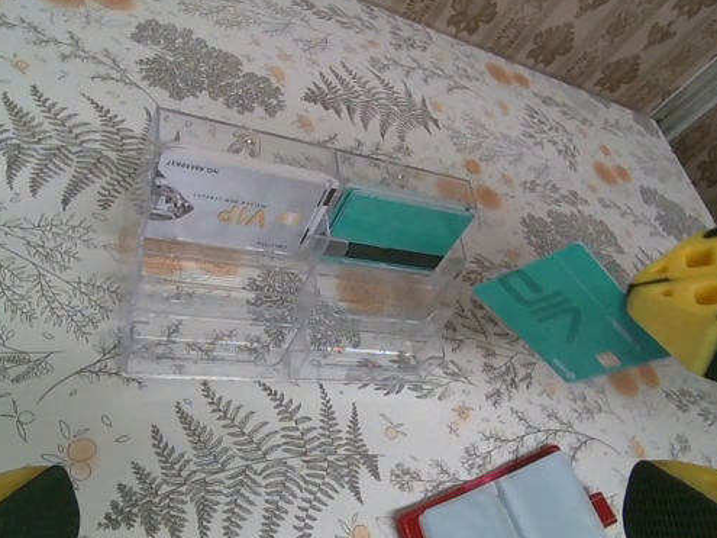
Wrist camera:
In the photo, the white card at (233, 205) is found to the left of the gripper.
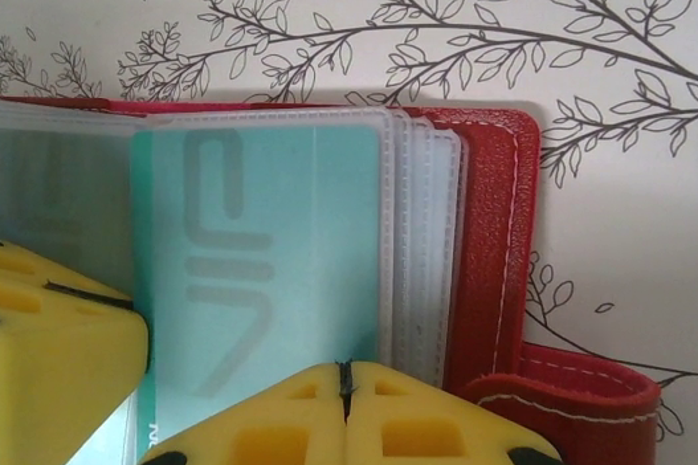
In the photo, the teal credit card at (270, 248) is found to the left of the gripper.
